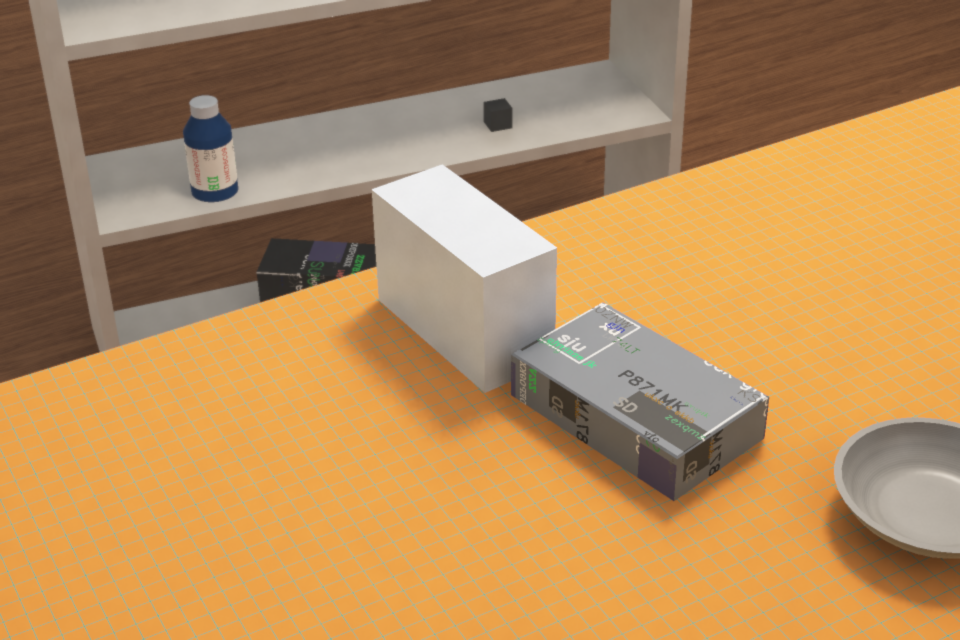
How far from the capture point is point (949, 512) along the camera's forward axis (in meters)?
0.61

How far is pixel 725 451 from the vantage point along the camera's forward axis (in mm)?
633

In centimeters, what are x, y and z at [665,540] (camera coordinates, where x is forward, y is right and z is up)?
(60.4, 7.2, -8.6)

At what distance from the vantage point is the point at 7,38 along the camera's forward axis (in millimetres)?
2643

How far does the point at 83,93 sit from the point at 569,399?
198.4 centimetres

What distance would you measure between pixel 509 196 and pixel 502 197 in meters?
0.01

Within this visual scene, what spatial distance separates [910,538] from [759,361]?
0.13m

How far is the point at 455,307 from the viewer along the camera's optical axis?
2.219 feet

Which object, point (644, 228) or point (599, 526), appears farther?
point (644, 228)

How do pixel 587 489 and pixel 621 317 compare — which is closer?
pixel 587 489

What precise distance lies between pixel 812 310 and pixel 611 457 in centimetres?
14.8

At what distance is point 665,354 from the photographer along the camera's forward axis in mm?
663

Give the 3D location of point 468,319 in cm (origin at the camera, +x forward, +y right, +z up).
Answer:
(67.0, -0.5, 0.0)

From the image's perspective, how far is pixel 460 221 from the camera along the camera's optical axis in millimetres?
682

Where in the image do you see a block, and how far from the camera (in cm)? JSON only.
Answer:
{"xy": [463, 272], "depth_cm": 65.9}

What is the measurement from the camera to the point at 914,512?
0.61 metres

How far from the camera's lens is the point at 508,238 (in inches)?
26.38

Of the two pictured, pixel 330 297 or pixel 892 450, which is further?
pixel 330 297
